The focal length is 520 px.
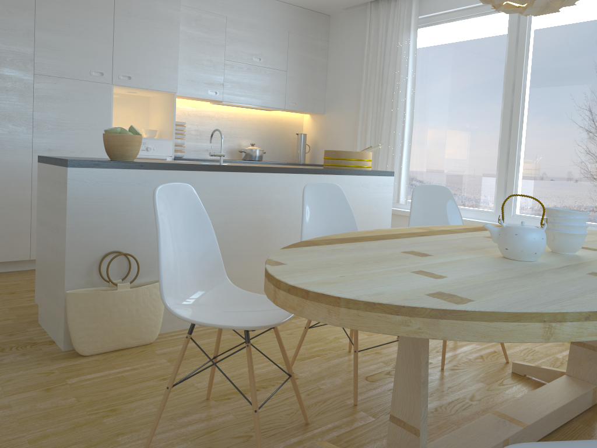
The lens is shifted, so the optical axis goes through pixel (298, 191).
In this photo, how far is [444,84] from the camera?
4969 mm

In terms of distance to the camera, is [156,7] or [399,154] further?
[399,154]

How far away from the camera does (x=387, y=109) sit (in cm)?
528

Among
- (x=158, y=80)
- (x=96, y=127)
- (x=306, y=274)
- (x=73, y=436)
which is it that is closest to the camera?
(x=306, y=274)

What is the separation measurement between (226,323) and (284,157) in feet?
15.4

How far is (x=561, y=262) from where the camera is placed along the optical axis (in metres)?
1.67

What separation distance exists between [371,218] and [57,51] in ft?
9.13

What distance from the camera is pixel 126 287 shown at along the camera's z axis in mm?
2582

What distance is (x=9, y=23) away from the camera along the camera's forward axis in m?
3.85

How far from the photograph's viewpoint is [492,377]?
2.52 m

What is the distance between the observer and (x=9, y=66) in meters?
3.87

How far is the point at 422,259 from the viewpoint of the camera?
5.19 feet

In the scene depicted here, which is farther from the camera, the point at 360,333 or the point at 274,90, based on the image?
the point at 274,90

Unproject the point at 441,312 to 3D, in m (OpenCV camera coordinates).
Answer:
(0.29, 0.25, 1.06)

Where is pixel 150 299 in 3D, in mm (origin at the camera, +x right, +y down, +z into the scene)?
(-768, 560, 2672)

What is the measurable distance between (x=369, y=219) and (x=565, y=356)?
1.56 metres

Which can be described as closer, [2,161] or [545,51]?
[2,161]

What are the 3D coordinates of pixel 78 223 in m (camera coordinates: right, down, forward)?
(-1.09, 0.16, 2.54)

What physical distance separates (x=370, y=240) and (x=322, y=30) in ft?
15.1

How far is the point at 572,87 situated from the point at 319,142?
2892 millimetres

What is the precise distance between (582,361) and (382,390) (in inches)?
35.6

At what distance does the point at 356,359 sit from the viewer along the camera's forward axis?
2205 mm

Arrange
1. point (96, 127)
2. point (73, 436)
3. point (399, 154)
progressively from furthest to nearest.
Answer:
1. point (399, 154)
2. point (96, 127)
3. point (73, 436)
